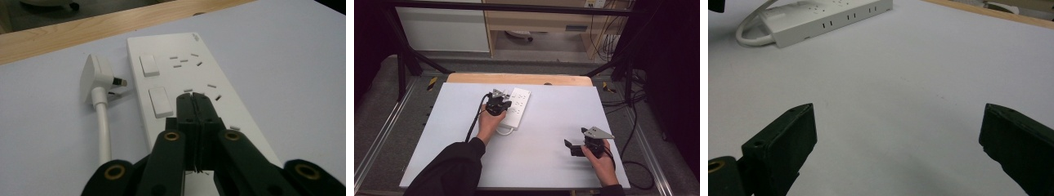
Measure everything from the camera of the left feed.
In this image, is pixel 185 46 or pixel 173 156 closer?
pixel 173 156

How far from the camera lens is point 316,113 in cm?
18.7

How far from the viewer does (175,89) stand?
154 mm

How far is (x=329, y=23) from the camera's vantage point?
322 mm

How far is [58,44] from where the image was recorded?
0.800 ft

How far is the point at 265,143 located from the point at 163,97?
0.280 feet

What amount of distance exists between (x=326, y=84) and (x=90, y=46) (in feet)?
0.969

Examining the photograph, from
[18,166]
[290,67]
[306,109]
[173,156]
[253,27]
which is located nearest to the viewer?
[173,156]

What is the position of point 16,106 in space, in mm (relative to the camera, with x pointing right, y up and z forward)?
(-142, -8, 158)

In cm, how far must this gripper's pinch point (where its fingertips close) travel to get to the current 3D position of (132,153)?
6.3

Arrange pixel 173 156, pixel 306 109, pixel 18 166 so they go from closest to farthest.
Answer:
pixel 173 156 → pixel 18 166 → pixel 306 109

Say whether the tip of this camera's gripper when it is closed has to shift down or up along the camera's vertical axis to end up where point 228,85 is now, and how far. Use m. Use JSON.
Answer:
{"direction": "up", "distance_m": 0.019}

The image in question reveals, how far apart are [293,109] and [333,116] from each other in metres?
0.043

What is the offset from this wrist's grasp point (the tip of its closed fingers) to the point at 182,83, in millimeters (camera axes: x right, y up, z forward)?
(-1, 20, 46)

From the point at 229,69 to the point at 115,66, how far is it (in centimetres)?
13.5

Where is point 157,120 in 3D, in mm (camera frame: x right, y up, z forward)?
(-12, -17, 134)

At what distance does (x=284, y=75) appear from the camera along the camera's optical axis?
22.0 cm

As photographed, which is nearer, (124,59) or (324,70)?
(124,59)

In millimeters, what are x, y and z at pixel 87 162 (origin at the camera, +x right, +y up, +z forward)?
(-65, -49, 135)

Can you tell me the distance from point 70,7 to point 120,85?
1740 mm

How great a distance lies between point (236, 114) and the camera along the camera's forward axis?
14.5 centimetres

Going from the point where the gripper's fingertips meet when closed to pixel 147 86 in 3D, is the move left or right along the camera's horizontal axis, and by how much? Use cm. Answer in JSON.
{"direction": "left", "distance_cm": 3.1}

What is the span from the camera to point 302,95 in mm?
201

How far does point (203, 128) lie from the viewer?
0.253 feet

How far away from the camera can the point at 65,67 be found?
19.2 centimetres

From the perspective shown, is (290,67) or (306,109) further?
(290,67)

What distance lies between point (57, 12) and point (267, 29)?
1705mm
